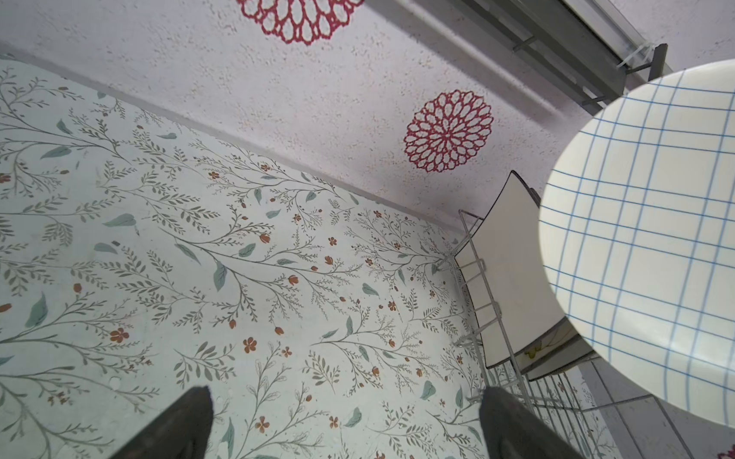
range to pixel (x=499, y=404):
92 mm.
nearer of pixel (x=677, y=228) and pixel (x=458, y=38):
Pixel (x=677, y=228).
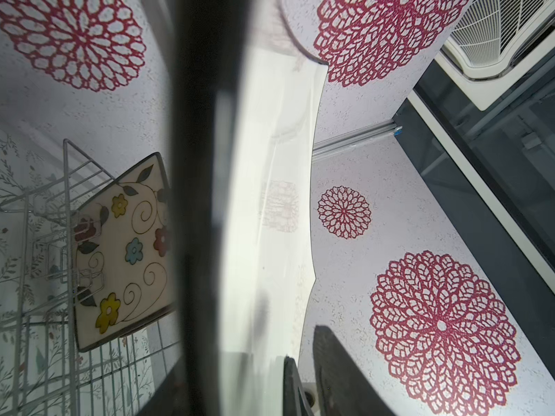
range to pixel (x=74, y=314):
330 mm.
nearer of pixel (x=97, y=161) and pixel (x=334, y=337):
Pixel (x=334, y=337).
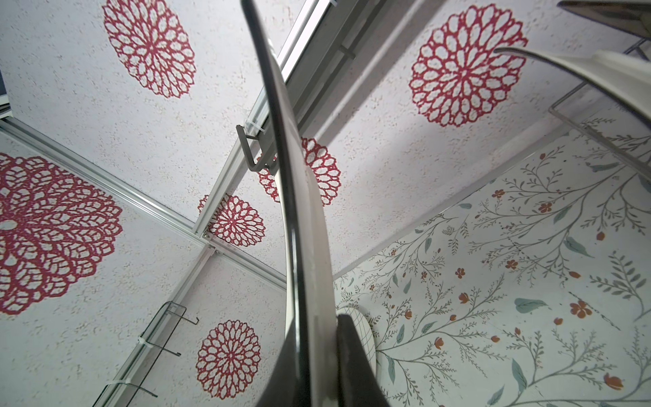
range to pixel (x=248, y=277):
762 mm.
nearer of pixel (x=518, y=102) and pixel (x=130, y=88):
Pixel (x=518, y=102).
